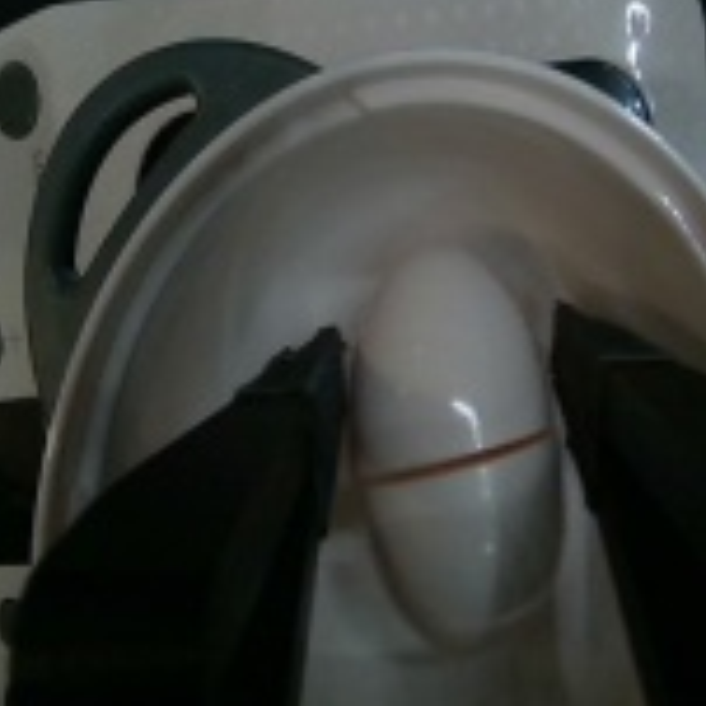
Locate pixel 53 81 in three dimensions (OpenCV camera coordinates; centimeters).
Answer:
(-6.5, -4.5, 16.3)

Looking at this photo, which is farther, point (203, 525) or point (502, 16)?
point (502, 16)

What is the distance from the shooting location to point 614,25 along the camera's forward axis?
152mm

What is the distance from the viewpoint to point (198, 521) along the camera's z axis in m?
0.085

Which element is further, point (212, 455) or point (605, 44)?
point (605, 44)

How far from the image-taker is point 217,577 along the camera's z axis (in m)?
0.077

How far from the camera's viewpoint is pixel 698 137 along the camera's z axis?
0.151 m

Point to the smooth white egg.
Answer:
(455, 441)

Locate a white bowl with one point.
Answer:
[217,254]

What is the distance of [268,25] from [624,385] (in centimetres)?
9.8

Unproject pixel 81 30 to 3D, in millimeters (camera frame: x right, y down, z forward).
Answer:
(-59, -53, 161)

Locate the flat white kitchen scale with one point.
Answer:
(95,67)

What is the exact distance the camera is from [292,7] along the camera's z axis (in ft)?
0.525

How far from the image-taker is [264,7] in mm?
161

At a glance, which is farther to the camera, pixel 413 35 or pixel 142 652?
pixel 413 35

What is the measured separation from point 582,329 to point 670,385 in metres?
0.025

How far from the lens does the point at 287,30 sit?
16.0cm

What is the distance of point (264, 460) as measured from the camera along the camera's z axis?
3.81 inches

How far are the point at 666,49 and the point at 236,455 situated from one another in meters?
0.114
